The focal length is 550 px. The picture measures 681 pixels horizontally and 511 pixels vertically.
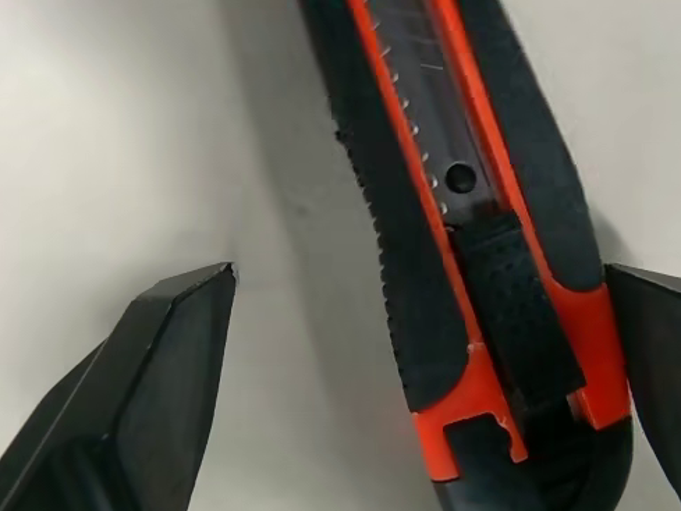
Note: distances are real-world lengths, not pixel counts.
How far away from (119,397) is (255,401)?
0.042m

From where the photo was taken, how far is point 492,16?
0.294 feet

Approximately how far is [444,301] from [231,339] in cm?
4.1

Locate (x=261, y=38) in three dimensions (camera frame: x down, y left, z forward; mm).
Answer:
(-40, 14, 101)

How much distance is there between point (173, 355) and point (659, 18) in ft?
0.340

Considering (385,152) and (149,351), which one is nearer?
(149,351)

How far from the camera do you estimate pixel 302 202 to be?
10.2 cm

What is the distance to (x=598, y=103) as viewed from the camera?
10.1cm

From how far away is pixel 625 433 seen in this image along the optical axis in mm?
88

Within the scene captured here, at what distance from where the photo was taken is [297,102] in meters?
0.101

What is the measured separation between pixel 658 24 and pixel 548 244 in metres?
0.051

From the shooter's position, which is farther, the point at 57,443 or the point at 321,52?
the point at 321,52

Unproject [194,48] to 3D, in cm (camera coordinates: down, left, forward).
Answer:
(-3.8, 2.7, 10.2)

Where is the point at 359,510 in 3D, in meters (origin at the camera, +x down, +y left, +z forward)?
(0.048, -0.004, 0.103)

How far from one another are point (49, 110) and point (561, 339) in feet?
0.326

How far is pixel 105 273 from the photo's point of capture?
106 mm

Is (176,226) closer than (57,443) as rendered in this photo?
No

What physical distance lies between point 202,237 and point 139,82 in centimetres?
3.1

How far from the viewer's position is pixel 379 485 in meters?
0.103

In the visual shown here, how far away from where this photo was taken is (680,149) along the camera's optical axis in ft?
0.328

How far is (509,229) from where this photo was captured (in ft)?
0.285
